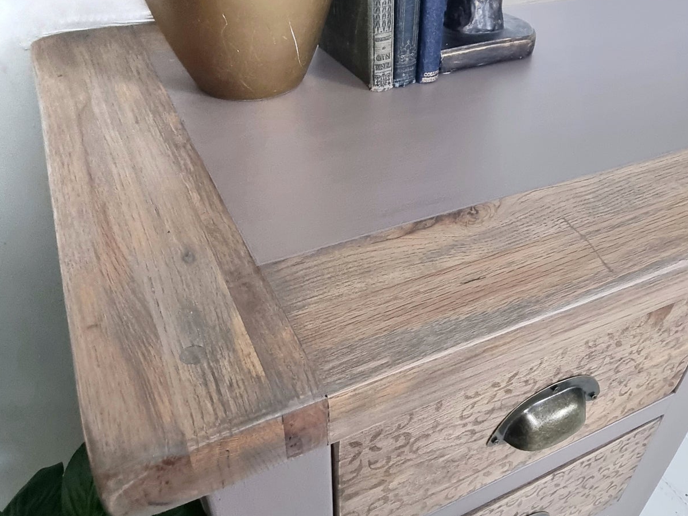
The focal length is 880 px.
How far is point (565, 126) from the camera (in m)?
0.670
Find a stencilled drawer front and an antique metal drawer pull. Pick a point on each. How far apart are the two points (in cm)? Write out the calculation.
Stencilled drawer front: pixel (474, 416), depth ≈ 57.9 cm
Antique metal drawer pull: pixel (547, 415), depth ≈ 59.8 cm
Gap across the image ≈ 5.2 cm
Depth gap = 59.8 - 57.9 = 1.9 cm
Distance = √(gap across the image² + depth gap²) = √(5.2² + 1.9²) = 5.5 cm
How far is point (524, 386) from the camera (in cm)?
58.7
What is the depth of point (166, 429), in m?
0.431
